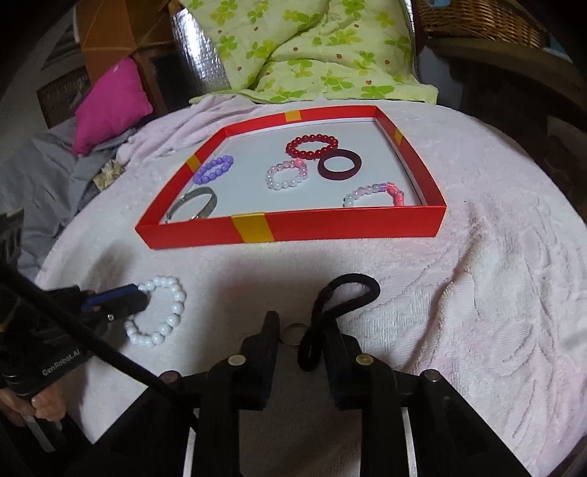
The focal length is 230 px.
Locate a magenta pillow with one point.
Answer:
[109,102]

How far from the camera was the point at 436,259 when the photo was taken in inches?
5.37

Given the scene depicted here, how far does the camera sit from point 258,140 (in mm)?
305

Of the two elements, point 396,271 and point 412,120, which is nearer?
point 396,271

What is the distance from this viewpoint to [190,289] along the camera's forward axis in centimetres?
15.7

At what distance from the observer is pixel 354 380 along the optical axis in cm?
7.2

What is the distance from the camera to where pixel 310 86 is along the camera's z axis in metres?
0.537

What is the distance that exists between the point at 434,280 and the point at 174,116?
72.6 centimetres

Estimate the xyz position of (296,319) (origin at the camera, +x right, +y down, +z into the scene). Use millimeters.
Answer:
(-1, 35, 129)

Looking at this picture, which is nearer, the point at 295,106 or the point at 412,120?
the point at 412,120

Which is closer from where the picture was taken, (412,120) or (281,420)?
(281,420)

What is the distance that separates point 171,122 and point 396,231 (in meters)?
0.640

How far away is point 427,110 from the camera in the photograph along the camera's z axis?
1.212 feet

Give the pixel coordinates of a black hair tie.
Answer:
[349, 297]

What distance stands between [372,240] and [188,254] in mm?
151

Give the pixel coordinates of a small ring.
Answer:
(293, 333)

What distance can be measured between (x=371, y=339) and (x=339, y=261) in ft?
0.185

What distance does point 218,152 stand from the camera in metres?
0.310

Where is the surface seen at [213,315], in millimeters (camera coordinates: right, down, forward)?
(-56, 37, 140)

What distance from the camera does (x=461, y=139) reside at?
25.9 cm
